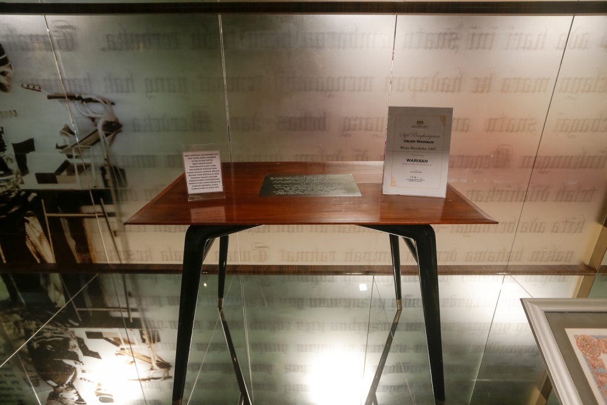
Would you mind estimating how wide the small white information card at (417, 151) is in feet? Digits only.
0.7
